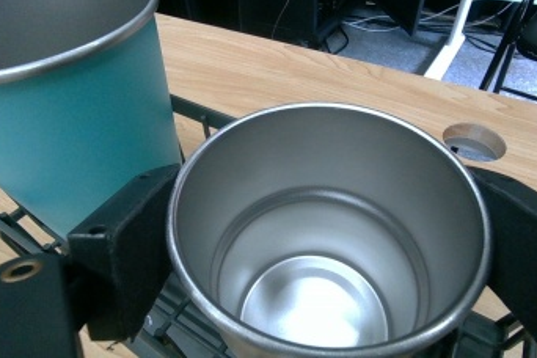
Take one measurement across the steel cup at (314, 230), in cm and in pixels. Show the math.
Actual size ≈ 7.2 cm
Edges: (167, 230), (490, 230)
Apparent size = 490 - 167 = 323 px
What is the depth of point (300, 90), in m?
0.36
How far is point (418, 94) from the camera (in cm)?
34.1
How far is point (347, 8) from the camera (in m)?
1.83
